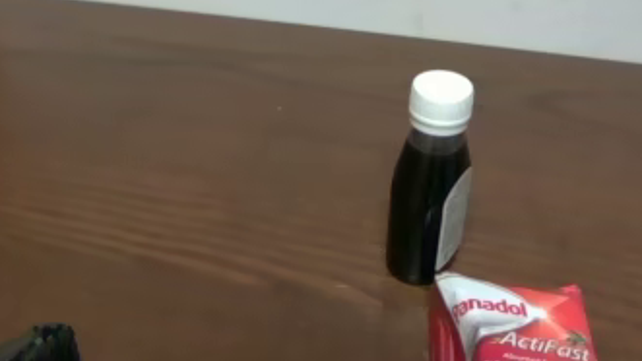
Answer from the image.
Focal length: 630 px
(1) Taking image rows numbered from the bottom, is the row of the white cap at (441, 99) minus the row of the bottle at (431, 179) negative or positive?
(A) positive
(B) negative
Solution: (A)
(2) If the two vertical halves of the frame changed places, would the bottle at (431, 179) be found to the right of the centre line?
(A) yes
(B) no
Solution: (B)
